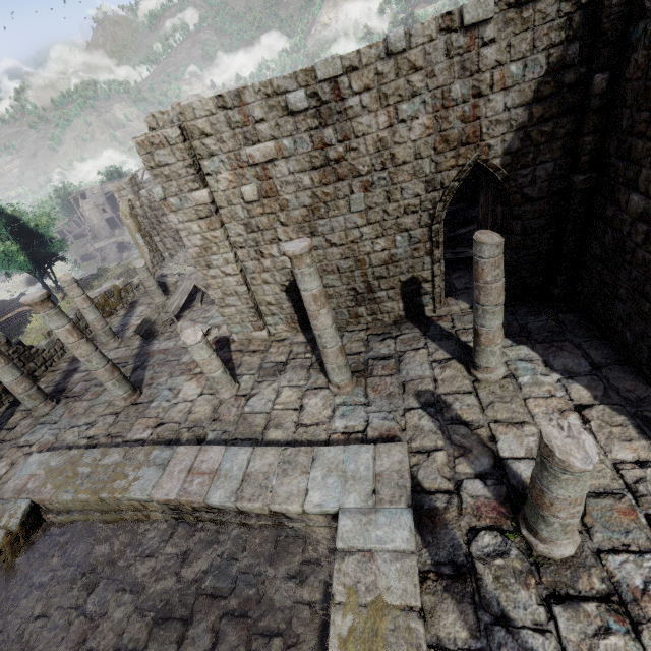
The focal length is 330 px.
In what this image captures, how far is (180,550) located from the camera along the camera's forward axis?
6.30 meters

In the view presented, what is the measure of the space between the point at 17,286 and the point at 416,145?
235 ft

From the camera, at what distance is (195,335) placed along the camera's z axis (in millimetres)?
8289

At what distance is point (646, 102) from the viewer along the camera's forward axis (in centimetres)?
554

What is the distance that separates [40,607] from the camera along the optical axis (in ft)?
20.1

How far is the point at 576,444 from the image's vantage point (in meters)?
3.69

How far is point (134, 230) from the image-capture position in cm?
1912

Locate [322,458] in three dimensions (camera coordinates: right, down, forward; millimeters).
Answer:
(-51, 2652, 6504)

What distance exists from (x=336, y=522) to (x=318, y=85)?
9.04 meters

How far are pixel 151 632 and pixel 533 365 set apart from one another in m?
8.91

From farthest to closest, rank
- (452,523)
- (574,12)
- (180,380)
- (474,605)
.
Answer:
1. (180,380)
2. (574,12)
3. (452,523)
4. (474,605)

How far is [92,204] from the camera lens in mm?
67875

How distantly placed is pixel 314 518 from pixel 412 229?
23.6 feet

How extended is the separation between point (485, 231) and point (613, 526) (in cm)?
499

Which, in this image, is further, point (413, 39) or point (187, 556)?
point (413, 39)

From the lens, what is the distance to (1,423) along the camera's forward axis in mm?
11094

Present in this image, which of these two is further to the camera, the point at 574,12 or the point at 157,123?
the point at 157,123

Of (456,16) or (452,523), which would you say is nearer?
(452,523)

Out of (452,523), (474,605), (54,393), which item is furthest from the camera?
(54,393)

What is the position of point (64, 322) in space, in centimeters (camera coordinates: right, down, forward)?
(-680, -7, 848)

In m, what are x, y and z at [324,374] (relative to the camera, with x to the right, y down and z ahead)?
(-0.01, 1.38, 9.09)

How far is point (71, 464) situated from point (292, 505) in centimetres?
608

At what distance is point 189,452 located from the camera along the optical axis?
7484mm
